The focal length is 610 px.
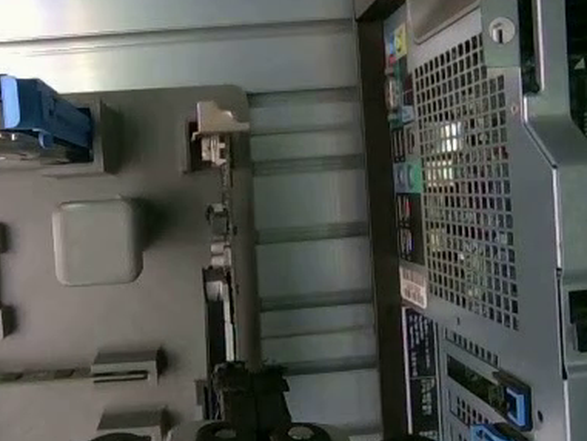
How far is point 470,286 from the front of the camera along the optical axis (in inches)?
10.41

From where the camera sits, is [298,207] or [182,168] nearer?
[182,168]

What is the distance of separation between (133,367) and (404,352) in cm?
15.1

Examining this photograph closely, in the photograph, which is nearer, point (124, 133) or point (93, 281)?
point (93, 281)

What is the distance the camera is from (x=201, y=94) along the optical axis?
0.340 meters

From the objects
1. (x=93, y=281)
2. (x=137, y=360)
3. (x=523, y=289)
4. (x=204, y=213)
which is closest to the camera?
(x=93, y=281)

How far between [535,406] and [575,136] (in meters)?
0.093

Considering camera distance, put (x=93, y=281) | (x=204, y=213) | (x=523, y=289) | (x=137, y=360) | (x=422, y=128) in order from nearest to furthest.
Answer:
(x=93, y=281) → (x=523, y=289) → (x=422, y=128) → (x=137, y=360) → (x=204, y=213)

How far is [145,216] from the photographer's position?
0.339m

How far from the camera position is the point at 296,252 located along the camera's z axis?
35.8 cm

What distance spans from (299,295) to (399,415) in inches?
3.46

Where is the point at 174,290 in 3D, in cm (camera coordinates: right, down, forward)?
(-6.8, 4.0, 34.3)

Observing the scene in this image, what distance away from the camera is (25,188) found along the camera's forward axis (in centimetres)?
32.6

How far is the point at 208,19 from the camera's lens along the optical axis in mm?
345

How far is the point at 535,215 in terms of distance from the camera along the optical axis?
0.211 meters

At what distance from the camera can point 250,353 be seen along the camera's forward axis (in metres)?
0.357

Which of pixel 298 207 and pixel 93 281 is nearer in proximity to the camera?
pixel 93 281

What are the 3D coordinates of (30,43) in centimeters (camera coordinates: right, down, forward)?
(-15.2, -10.2, 33.2)

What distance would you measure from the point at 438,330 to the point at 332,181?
10.1cm

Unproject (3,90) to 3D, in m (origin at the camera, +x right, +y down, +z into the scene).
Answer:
(-0.089, -0.040, 0.175)

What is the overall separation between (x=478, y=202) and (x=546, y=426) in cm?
8.6

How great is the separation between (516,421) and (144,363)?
0.600ft

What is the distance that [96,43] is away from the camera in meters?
0.337
